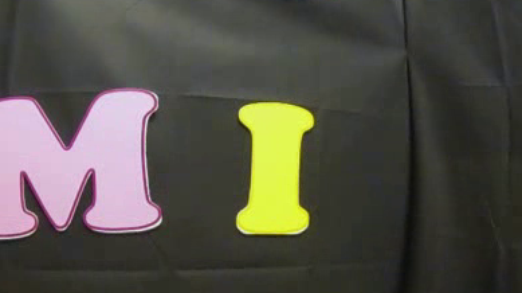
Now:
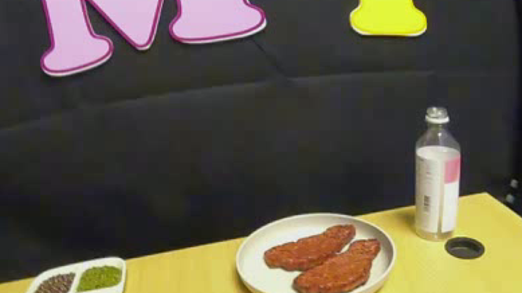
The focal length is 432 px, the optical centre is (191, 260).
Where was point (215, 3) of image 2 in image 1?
[123, 197]
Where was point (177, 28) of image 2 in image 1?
[90, 217]
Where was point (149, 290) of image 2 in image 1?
out of view
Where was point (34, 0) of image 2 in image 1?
out of view
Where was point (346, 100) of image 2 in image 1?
[223, 288]
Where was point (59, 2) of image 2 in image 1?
[4, 173]
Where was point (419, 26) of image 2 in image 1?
[300, 224]
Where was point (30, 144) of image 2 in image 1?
out of view
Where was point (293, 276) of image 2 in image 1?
out of view
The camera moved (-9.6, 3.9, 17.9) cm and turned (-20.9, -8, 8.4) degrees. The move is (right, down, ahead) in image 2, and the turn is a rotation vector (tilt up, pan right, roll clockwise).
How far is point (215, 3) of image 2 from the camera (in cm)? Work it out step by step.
Same point in image 1: (123, 197)
Lens distortion: too large to triangulate
Depth ~ 56.0 cm
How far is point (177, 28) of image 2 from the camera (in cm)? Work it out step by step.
Same point in image 1: (90, 217)
Lens distortion: too large to triangulate
Depth ~ 57.6 cm
